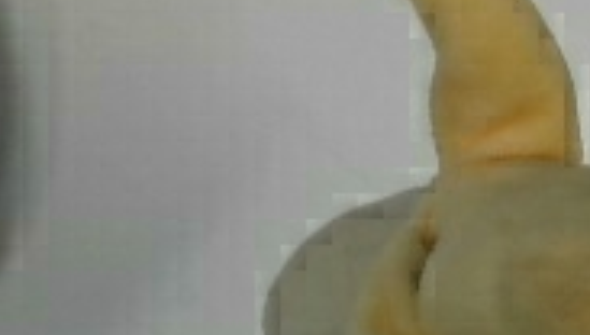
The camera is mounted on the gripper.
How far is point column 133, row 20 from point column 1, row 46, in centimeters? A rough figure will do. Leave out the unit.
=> 5
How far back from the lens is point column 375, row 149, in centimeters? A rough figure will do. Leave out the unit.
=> 38
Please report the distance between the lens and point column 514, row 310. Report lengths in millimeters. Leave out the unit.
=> 134
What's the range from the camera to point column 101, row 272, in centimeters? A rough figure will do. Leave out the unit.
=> 37
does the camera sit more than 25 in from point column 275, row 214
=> no
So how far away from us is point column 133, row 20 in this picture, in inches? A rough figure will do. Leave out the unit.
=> 15
